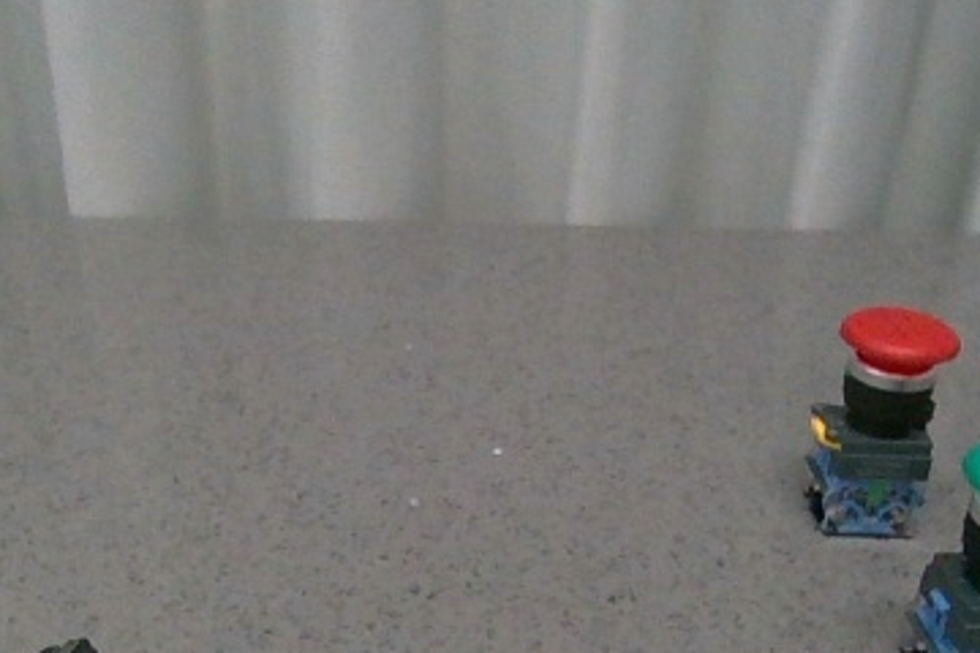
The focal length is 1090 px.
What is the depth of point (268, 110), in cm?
68.6
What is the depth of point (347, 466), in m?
0.430
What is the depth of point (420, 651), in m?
0.335
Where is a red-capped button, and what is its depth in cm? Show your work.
Location: (907, 341)
Opposite edges: (847, 341), (959, 341)
Span in pixels = 959 - 847 = 112 px
Actual span ≈ 3.6 cm
Depth = focal length · actual span / span in pixels = 1090 · 3.6 / 112 = 35.0 cm
